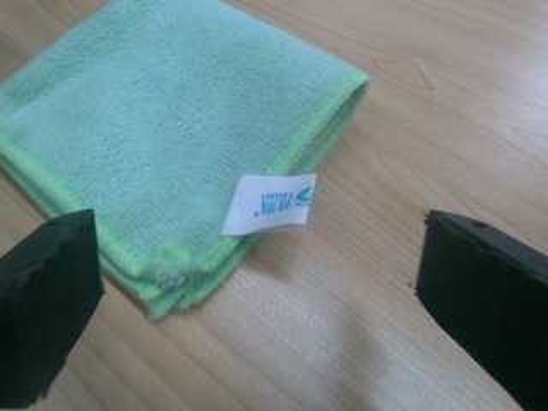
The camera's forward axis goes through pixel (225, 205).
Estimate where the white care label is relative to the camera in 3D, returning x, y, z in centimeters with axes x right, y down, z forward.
[1.6, -0.2, 12.4]
